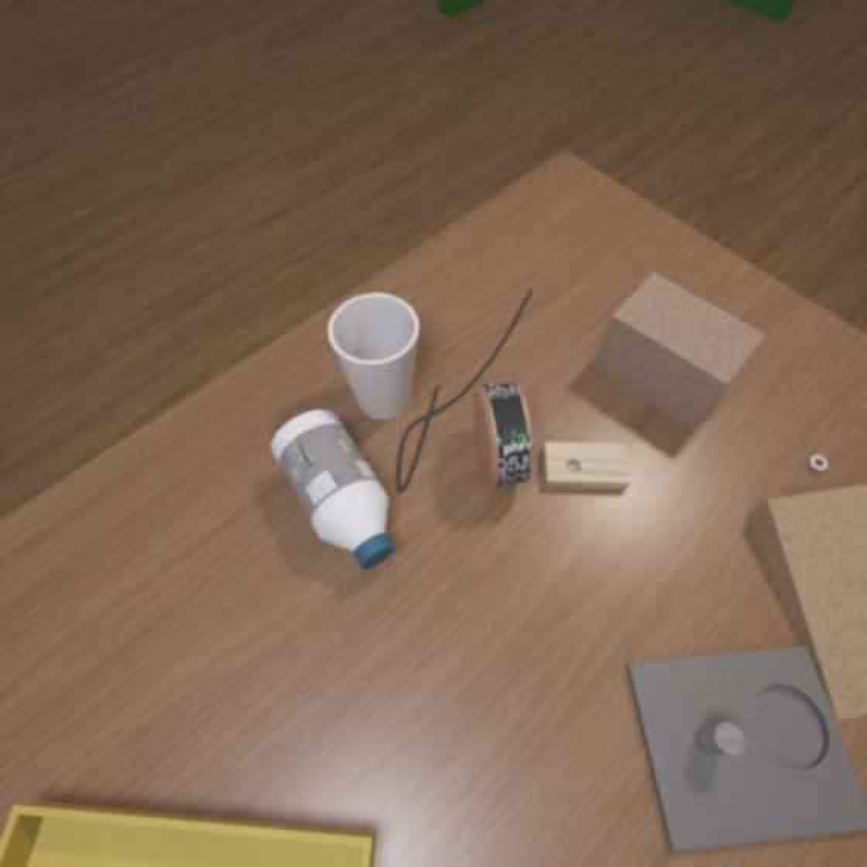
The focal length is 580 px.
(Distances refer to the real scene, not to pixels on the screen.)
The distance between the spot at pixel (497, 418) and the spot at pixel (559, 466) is 9.2 centimeters.
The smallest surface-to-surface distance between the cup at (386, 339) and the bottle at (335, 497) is 2.7 centimeters.
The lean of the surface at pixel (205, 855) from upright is 90°.
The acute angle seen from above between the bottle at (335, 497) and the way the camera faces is 31°.
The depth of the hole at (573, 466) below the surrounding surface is 1.0 centimeters.
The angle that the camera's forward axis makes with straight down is 29°.
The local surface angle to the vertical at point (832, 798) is 90°.
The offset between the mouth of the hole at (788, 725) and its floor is 0.7 centimeters.
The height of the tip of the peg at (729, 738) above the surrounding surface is 3.5 centimeters.
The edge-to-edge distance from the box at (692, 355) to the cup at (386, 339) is 17.1 centimeters.
